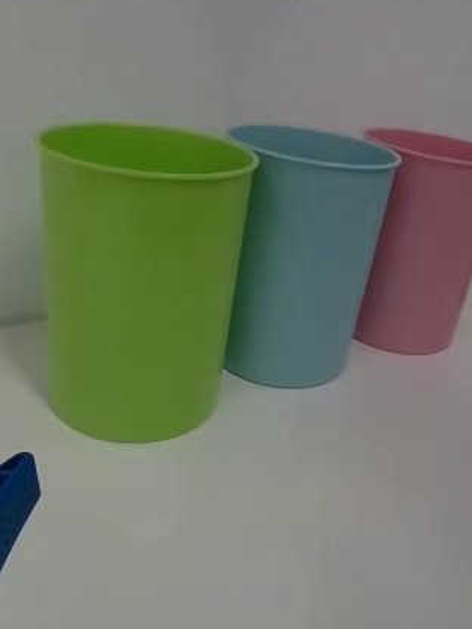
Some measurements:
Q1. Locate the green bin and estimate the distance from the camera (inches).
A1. column 138, row 275, 16 inches

